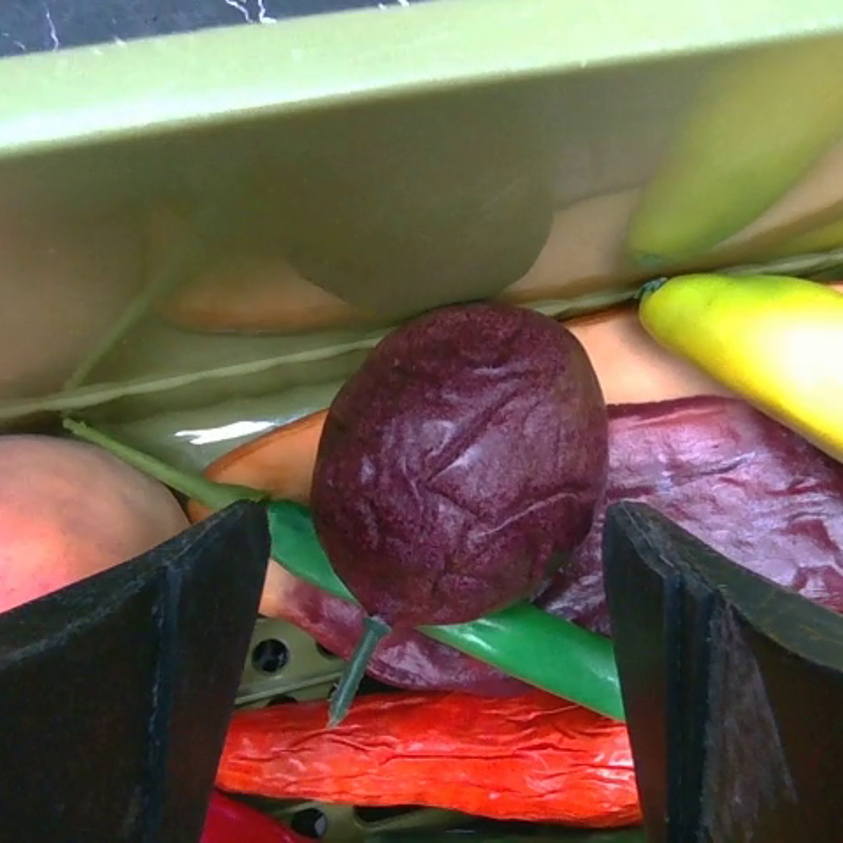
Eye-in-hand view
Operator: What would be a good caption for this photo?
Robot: A gripper reaches into a green bin of colourful fruit and vegetables.
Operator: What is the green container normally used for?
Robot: It is normally used for holding or storing things, such as produce.
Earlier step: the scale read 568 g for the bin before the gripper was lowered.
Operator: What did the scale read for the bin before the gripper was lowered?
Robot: The scale read 568 g.
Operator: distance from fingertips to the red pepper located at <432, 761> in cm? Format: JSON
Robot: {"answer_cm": 7.1}
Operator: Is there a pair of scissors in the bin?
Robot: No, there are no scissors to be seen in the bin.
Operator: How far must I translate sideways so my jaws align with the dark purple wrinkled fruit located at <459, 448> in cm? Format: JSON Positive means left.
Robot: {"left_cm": -0.6}
